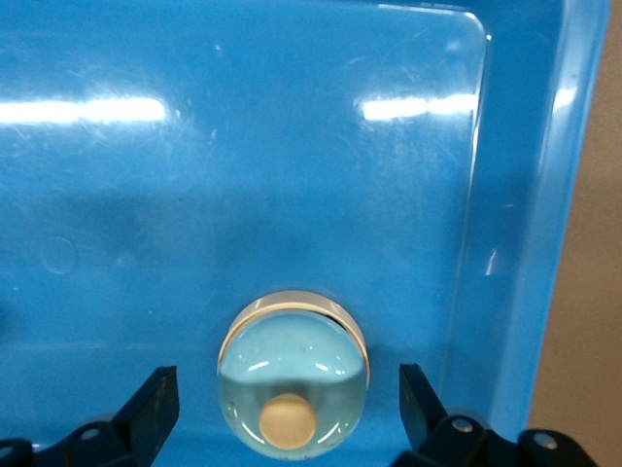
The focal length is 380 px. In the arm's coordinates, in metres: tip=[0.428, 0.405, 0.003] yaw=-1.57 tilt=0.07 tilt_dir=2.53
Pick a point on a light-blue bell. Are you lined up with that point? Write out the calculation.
Light-blue bell: at (293, 350)
Where the gripper would land: (288, 372)
Error right in the image ≈ 0.005 m
Error up in the image ≈ 0.024 m
Image right, in the arm's axes = (cos(yaw), sin(yaw)) = (cos(-1.57), sin(-1.57)) = (0.001, -1.000)
Image up, in the arm's axes = (-sin(yaw), cos(yaw)) = (1.000, 0.001)
Move = error right × image right + error up × image up = 0.005 × (0.001, -1.000) + 0.024 × (1.000, 0.001) = (0.024, -0.005) m
New position = tip + move = (0.428, 0.405) + (0.024, -0.005) = (0.452, 0.400) m
Length of the move = √(0.024² + (-0.005)²) = 0.025 m
Lined up (within 0.02 m)? 0.025 ≥ 0.02, so no
